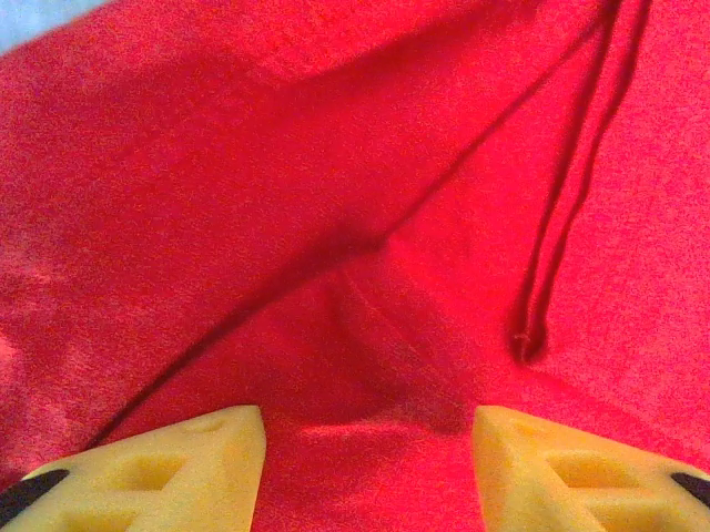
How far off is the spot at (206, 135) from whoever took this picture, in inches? The depth is 3.3in.
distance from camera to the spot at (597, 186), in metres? It's roughly 0.102m from the lens.
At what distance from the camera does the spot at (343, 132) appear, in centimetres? Somewhere near 9.0cm.
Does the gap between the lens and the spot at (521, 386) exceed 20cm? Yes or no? no
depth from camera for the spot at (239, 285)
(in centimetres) 8.9cm, roughly.
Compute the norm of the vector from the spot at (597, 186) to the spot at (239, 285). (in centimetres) Somewhere around 8.5cm.
